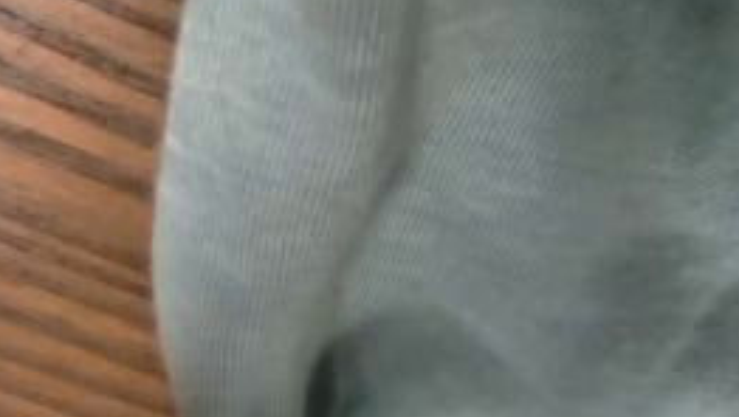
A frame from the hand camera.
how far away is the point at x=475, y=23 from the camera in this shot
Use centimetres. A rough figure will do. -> 6 centimetres.
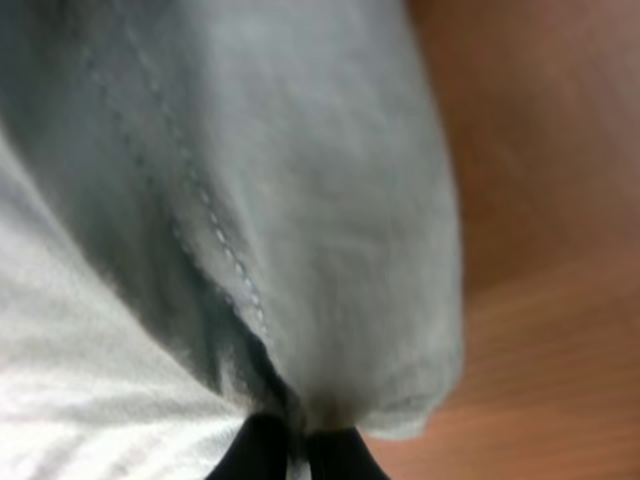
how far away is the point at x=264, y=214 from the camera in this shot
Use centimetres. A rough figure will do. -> 7 centimetres.
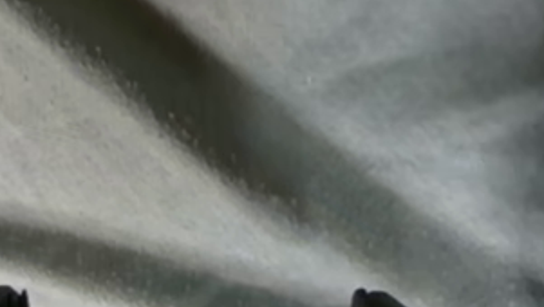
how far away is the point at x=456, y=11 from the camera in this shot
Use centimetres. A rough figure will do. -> 10 centimetres.
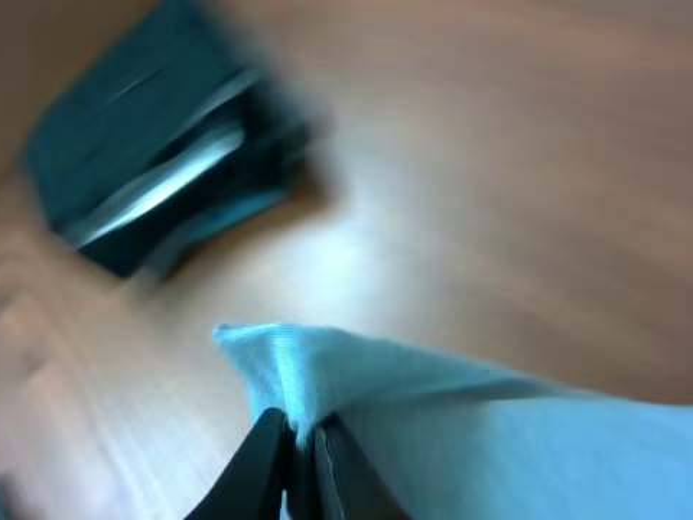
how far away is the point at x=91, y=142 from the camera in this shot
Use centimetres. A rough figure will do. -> 48 centimetres.
